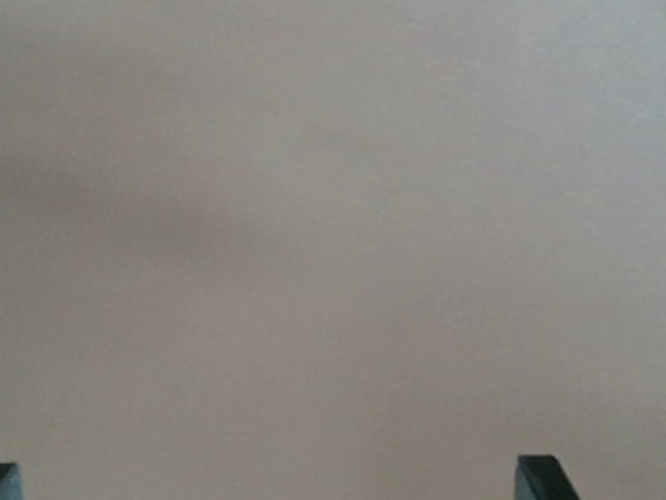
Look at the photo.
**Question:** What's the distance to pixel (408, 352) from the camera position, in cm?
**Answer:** 49.8 cm

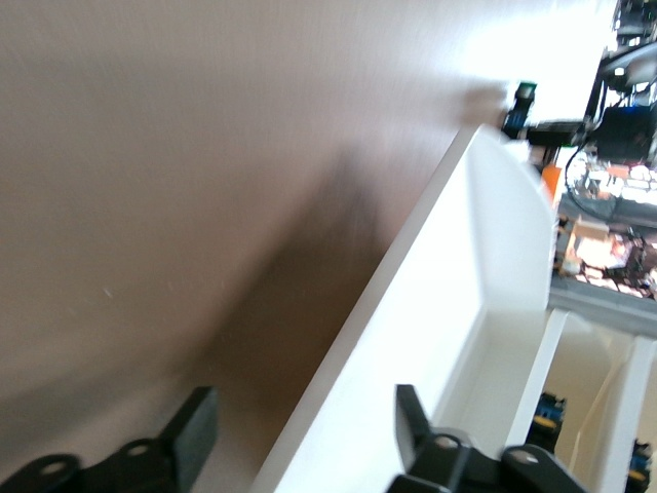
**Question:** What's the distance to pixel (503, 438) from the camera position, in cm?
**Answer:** 36.0 cm

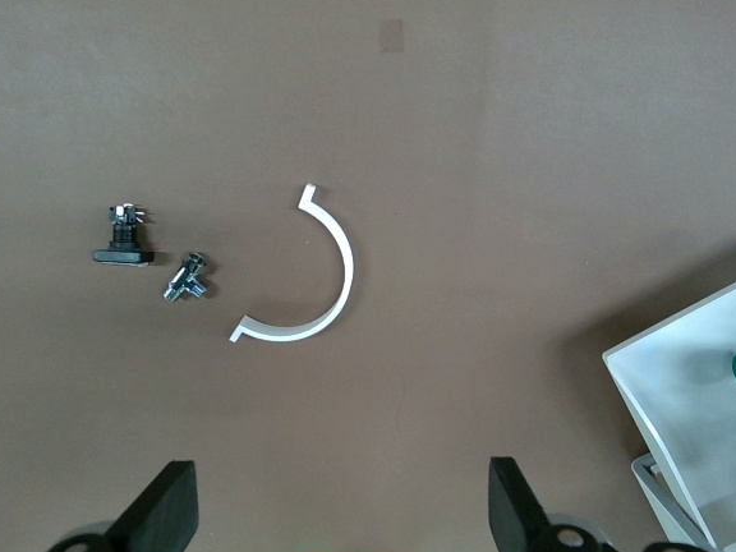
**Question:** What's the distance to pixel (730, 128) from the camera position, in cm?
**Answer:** 50.2 cm

